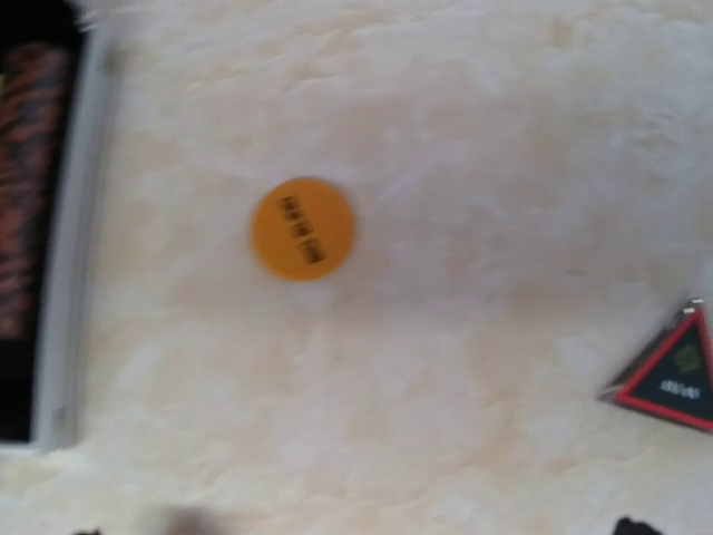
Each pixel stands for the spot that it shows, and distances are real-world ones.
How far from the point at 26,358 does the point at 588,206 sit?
268mm

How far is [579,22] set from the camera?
11.23 inches

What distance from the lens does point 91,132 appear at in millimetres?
255

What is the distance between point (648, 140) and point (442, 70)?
0.113 m

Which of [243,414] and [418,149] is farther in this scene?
[418,149]

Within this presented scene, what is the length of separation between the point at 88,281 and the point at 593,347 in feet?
0.791

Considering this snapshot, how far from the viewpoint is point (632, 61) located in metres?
0.279

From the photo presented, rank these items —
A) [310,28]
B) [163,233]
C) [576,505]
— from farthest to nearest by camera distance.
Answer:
1. [310,28]
2. [163,233]
3. [576,505]

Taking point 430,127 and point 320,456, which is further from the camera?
point 430,127

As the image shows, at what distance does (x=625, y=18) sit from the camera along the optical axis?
286mm

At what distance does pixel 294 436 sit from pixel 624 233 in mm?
182

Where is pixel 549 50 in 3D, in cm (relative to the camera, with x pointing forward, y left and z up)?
(28.2, -10.5, 11.5)

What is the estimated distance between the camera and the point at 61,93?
24.5cm

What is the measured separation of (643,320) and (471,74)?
0.148 metres

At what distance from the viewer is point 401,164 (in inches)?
10.61

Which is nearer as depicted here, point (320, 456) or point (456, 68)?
point (320, 456)

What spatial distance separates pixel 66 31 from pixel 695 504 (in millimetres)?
377

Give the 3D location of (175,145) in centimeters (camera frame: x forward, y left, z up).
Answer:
(27.5, 8.8, 6.1)

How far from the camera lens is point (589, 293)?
0.253 meters

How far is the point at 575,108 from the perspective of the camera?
0.274 metres

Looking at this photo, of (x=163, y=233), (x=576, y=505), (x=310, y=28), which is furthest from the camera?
(x=310, y=28)

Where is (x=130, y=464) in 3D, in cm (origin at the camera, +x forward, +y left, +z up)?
(24.3, 10.1, -9.0)

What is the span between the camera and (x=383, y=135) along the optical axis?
0.273 m
